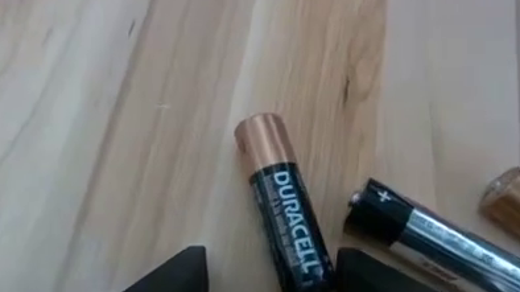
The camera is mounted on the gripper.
Prompt: Where is the dark battery at (289,222) relative to my fingertips, in my own frame?
Response: 4 millimetres right, then 13 millimetres up, then 1 millimetre forward

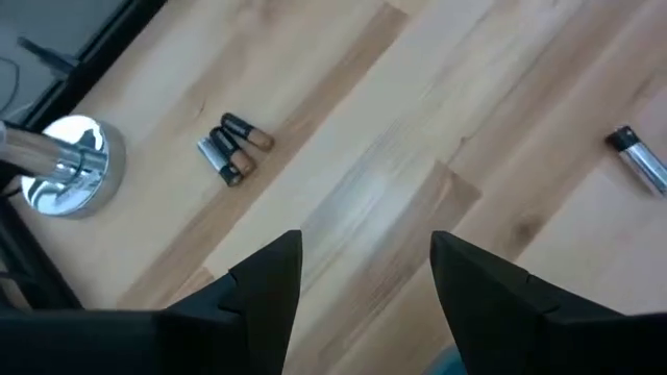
Prompt: Where is the dark copper-ended battery at (235,125) relative to my fingertips, in my own frame?
Response: 98 millimetres left, then 10 millimetres up, then 193 millimetres forward

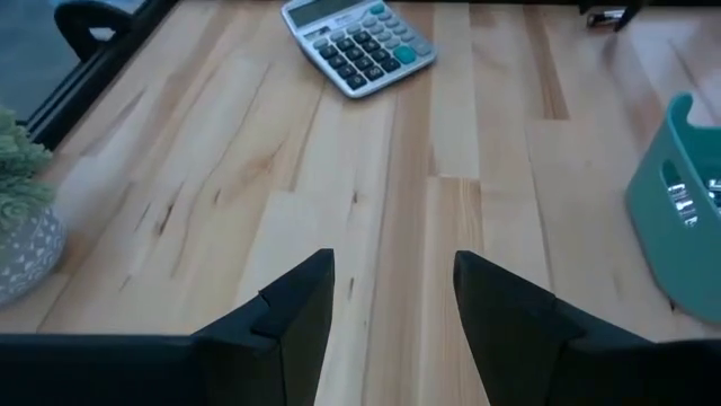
Prompt: Where is the small potted green plant relative to my fingertips, in my own frame?
Response: 225 millimetres left, then 9 millimetres up, then 130 millimetres forward

